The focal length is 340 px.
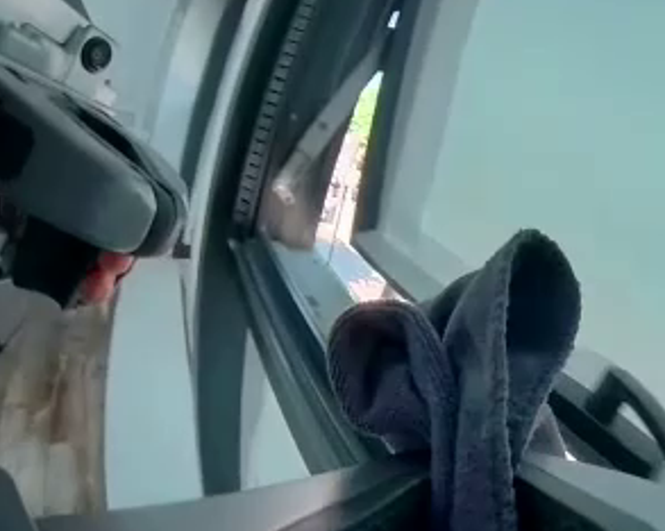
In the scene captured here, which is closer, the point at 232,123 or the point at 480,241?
the point at 480,241

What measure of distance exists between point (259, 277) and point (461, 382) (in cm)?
32.0

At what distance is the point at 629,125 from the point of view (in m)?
0.183

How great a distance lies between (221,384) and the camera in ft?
1.981

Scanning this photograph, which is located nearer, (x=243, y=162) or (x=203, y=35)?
(x=243, y=162)

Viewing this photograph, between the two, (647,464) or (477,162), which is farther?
(477,162)

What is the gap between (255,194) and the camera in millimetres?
451

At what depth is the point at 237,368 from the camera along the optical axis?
1.973ft

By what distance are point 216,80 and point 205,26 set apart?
721 millimetres

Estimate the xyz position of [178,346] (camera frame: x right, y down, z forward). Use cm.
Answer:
(-67.9, 33.1, 154.4)

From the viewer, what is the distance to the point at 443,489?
7.3cm

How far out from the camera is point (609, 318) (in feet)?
0.666

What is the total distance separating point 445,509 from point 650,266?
0.231 m

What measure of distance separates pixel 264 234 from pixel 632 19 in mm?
443

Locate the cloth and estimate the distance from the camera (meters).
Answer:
(461, 398), 0.082 meters

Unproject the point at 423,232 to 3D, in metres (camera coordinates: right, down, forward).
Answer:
(0.112, -0.043, 0.428)

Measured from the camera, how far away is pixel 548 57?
24.8 centimetres

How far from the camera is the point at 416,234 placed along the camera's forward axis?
1.449ft
